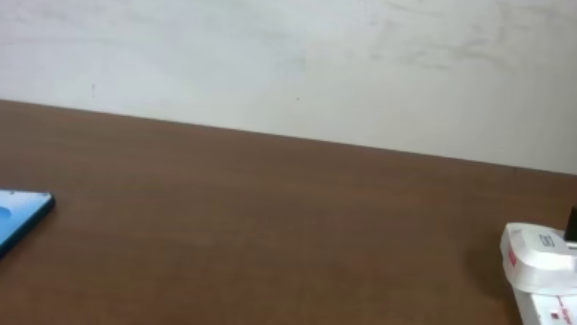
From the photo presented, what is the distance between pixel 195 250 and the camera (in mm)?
412

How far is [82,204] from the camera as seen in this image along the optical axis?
0.470 meters

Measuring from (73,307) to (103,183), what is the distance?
18.5cm

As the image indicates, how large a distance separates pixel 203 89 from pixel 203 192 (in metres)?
0.190

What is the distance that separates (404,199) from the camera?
0.505 m

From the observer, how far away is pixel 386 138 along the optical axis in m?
0.623

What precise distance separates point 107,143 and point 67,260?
23.0 centimetres

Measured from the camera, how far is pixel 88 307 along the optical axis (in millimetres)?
347

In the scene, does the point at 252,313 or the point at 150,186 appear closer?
the point at 252,313

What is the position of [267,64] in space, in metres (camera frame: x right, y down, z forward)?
(-0.023, -0.120, 0.614)

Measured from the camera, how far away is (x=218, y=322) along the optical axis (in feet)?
1.099

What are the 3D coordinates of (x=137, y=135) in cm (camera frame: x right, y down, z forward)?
(-18.2, -3.1, 62.1)

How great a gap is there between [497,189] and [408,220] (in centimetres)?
14.6

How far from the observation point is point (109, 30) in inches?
24.97

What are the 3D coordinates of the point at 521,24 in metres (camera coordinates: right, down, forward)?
(0.267, -0.158, 0.532)

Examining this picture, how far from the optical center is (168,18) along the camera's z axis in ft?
2.012

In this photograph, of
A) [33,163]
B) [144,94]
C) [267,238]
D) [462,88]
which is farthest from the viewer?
[144,94]

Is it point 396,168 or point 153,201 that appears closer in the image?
point 153,201

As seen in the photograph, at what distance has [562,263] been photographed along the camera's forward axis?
31.8 centimetres

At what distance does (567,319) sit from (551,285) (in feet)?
0.088

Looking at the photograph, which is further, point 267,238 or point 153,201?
point 153,201

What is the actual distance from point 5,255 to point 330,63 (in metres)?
0.389

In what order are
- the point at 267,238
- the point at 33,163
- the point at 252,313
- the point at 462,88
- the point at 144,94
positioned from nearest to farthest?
the point at 252,313 → the point at 267,238 → the point at 33,163 → the point at 462,88 → the point at 144,94
